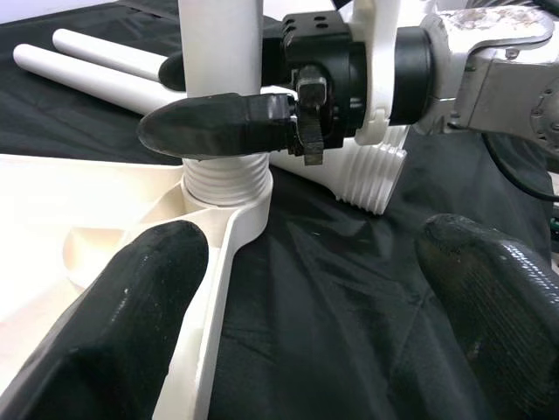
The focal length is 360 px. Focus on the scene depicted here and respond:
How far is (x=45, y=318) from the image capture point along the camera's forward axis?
0.608ft

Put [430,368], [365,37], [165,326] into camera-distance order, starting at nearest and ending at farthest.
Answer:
[165,326] → [365,37] → [430,368]

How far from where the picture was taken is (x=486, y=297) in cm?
6.9

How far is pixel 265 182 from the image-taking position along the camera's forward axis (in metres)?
0.23

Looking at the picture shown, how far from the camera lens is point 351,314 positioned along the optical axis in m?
0.21

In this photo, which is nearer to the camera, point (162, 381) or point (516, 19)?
point (162, 381)

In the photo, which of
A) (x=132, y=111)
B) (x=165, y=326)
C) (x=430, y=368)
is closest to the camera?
(x=165, y=326)

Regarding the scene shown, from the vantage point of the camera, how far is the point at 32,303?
19.0cm

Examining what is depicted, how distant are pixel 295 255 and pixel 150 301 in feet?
0.60

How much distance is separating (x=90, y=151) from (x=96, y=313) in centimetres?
27.7

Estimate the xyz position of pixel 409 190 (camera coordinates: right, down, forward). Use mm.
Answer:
(110, -16, 304)

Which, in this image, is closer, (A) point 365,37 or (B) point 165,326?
(B) point 165,326

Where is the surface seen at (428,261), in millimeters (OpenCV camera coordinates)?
(39, 13, 93)

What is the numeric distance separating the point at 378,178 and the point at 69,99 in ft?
1.01

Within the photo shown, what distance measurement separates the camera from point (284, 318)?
0.698 feet

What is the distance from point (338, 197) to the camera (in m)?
0.28

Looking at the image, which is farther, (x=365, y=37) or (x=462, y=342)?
(x=365, y=37)

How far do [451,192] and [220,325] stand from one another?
227mm

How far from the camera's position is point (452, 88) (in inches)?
6.37

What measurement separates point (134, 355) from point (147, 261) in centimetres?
1.8

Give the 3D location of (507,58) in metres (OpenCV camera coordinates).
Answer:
(0.100, -0.066, 0.156)

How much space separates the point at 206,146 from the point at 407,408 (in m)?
0.16

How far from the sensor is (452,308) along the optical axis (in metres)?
0.08
